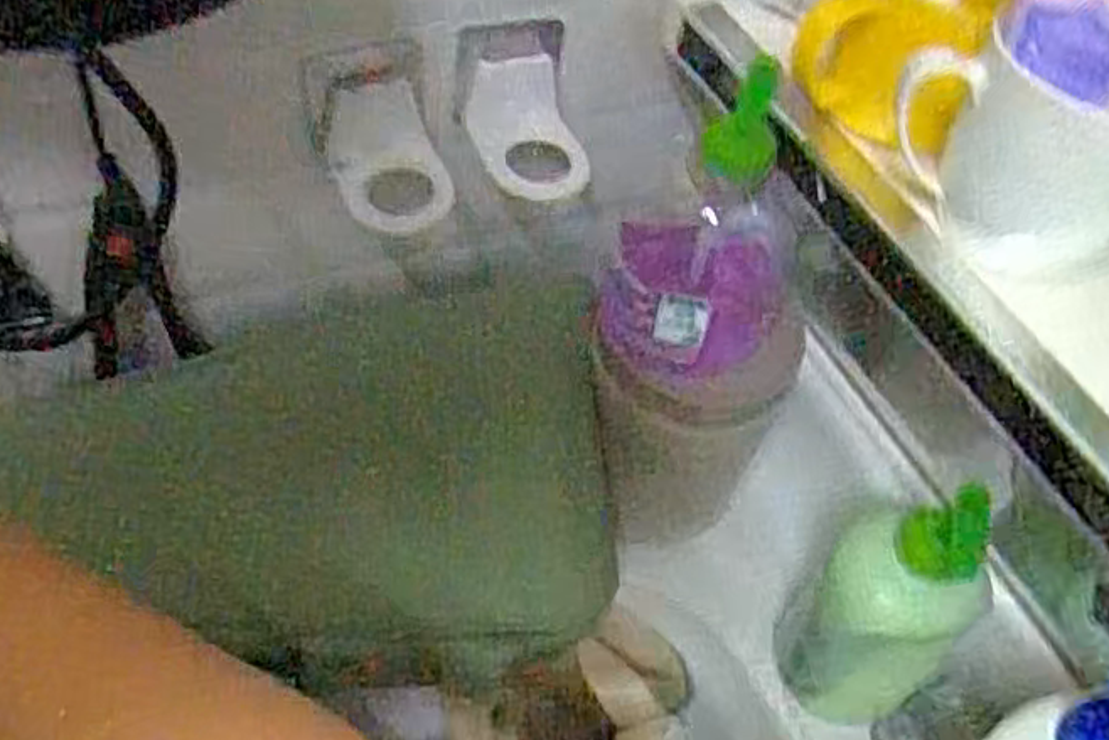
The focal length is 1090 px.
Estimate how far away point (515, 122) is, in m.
0.51
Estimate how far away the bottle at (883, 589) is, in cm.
51.7
